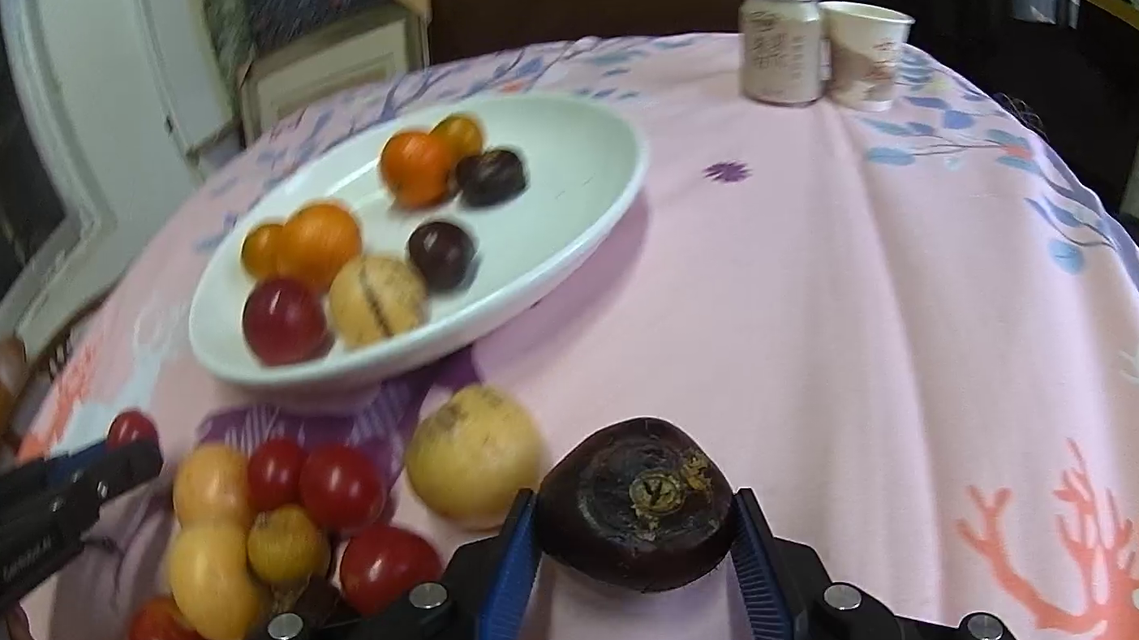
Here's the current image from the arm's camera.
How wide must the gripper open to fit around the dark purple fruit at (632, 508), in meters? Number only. 0.040
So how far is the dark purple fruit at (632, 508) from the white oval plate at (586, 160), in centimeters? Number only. 20.9
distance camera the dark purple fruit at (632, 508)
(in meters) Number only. 0.107
